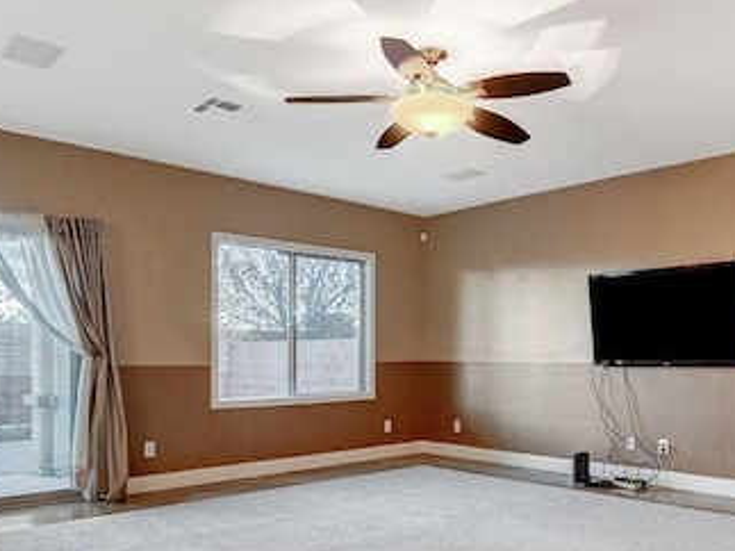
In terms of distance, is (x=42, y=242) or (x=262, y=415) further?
(x=262, y=415)

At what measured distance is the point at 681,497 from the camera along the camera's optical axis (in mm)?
5387

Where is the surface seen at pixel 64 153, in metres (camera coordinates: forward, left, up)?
(5.96, 2.32, 0.91)

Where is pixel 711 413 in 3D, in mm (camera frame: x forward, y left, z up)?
(5632, -2877, -1148)

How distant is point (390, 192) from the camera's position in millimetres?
7330

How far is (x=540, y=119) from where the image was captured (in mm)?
5051

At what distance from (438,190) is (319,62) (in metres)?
3.15

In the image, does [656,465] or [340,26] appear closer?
[340,26]

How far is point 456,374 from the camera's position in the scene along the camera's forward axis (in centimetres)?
789

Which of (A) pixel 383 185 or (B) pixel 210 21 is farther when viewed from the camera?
(A) pixel 383 185

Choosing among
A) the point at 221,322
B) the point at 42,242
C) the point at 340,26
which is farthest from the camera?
the point at 221,322

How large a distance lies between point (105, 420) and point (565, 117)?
13.5ft

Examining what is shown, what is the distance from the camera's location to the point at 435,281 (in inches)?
326

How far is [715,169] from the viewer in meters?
5.80

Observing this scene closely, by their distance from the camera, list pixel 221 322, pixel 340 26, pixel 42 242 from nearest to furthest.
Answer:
pixel 340 26 < pixel 42 242 < pixel 221 322

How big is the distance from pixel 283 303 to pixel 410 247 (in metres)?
1.82

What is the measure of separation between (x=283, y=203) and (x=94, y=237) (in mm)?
1927

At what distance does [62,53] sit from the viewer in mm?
4259

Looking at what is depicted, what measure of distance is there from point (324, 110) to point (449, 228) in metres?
3.46

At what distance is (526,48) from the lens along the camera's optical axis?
3.92 metres

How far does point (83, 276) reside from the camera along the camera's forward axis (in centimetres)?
578

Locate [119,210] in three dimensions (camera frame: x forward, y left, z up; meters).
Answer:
(6.19, 2.00, 0.50)

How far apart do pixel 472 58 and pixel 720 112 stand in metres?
1.97
